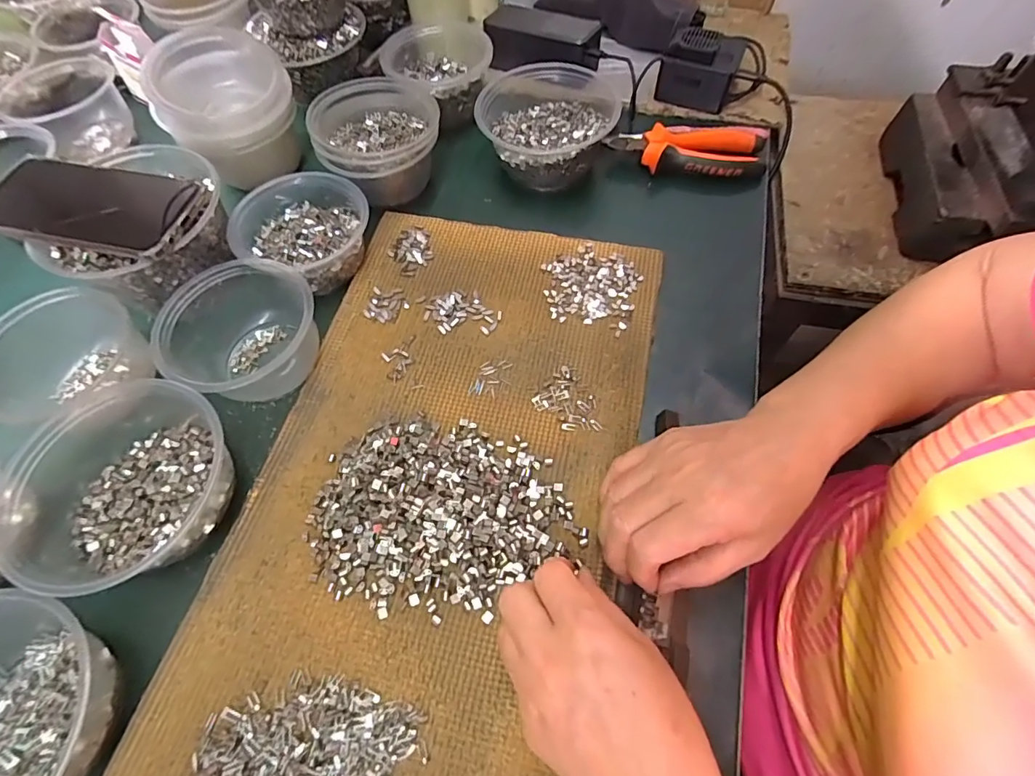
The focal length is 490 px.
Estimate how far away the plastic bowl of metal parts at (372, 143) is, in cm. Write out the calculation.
Endpoints: (306, 125), (440, 125)
Actual size ≈ 13.0 cm
Size in the image = 440 − 306 = 134 px
Depth = focal length × actual size ÷ size in the image = 490 × 13.0 ÷ 134 = 47.5 cm
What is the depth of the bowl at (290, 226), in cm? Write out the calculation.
Endpoints: (226, 233), (364, 233)
Actual size ≈ 12.4 cm
Size in the image = 364 − 226 = 138 px
Depth = focal length × actual size ÷ size in the image = 490 × 12.4 ÷ 138 = 44.0 cm
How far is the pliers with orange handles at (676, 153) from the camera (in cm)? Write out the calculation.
Endpoints: (603, 144), (768, 150)
Actual size ≈ 17.0 cm
Size in the image = √((768 − 603)² + (150 − 144)²) = 165 px
Depth = focal length × actual size ÷ size in the image = 490 × 17.0 ÷ 165 = 50.5 cm
